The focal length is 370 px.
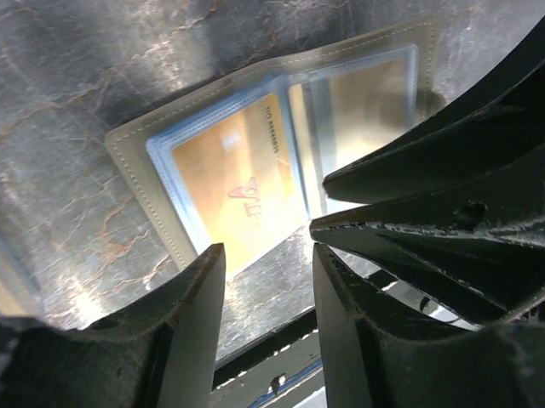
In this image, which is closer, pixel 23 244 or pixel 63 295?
pixel 23 244

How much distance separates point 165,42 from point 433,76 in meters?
0.168

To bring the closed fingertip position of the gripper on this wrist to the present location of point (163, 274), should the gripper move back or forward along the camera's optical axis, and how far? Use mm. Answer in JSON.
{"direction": "forward", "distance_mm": 52}

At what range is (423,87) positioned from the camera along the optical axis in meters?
0.227

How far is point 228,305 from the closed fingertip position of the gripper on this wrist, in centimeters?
11.1

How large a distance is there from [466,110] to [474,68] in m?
0.156

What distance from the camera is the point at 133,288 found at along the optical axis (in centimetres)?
19.5

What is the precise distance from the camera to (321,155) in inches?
7.60

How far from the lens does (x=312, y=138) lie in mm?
185

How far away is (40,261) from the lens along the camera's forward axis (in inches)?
6.32

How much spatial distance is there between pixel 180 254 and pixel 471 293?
0.139 metres

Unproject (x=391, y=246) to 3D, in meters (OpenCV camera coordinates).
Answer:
(0.045, 0.016, 0.138)

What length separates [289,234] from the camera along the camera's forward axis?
0.729 feet

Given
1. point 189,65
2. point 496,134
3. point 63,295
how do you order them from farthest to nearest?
1. point 63,295
2. point 189,65
3. point 496,134

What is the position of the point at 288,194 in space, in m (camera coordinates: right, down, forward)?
(0.008, -0.005, 0.200)

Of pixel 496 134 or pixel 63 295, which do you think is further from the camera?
pixel 63 295

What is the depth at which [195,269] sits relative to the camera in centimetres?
11.2

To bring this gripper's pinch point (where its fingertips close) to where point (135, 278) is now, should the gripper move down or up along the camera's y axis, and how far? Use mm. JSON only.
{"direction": "down", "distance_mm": 20}

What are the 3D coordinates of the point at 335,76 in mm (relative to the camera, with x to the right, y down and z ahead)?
(29, -59, 170)

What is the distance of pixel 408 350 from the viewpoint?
1.78 inches

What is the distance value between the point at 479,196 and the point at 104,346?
0.313 feet

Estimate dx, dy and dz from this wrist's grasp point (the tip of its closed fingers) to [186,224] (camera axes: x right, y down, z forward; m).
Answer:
(-0.038, -0.009, 0.022)

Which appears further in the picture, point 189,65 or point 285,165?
point 285,165

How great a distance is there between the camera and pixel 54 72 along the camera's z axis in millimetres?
127

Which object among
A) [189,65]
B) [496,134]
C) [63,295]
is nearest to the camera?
[496,134]

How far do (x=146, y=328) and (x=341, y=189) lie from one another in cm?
12.4
